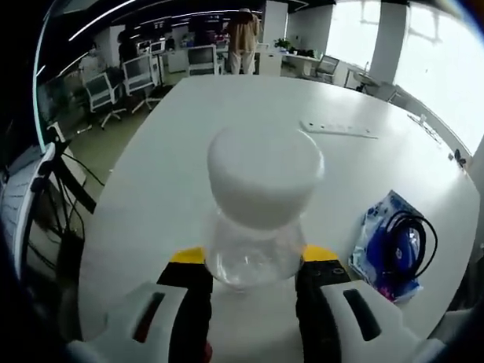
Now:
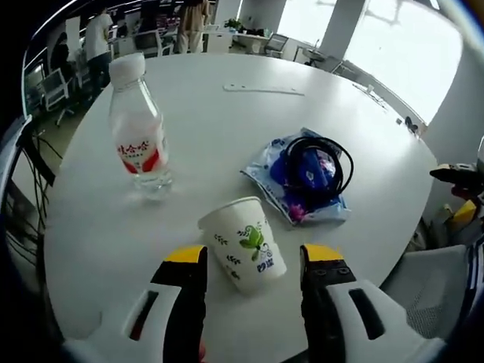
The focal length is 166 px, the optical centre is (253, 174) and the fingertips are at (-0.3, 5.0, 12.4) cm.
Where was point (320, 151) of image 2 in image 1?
[413, 228]
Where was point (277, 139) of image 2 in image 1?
[371, 208]
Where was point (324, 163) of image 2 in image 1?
[412, 239]
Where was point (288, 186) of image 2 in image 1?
[384, 272]
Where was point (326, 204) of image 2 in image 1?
[407, 285]
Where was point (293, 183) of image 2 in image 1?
[387, 267]
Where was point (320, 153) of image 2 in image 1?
[411, 230]
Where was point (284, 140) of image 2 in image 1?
[377, 209]
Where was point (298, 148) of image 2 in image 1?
[398, 228]
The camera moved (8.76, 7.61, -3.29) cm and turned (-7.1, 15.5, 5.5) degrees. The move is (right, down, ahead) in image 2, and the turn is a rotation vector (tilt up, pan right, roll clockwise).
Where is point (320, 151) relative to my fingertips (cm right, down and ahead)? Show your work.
Same point in image 1: (413, 228)
Lens distortion: too large to triangulate
Depth by eye ≈ 27.2 cm
Right of the camera ≈ 11.7 cm
Down from the camera ≈ -4.1 cm
From the fingertips = (right, down, depth) − fingertips = (11.7, -4.1, 27.2) − (-0.3, 5.0, 12.4) = (12.0, -9.1, 14.8) cm
Would closing now pinch that exact spot? no
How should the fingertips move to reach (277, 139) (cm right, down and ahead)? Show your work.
Same point in image 1: (371, 208)
Lens distortion: too large to triangulate
Depth by eye ≈ 30.8 cm
Right of the camera ≈ 4.5 cm
Down from the camera ≈ -6.7 cm
From the fingertips = (right, down, depth) − fingertips = (4.5, -6.7, 30.8) − (-0.3, 5.0, 12.4) = (4.8, -11.7, 18.4) cm
Would closing now pinch that exact spot? no
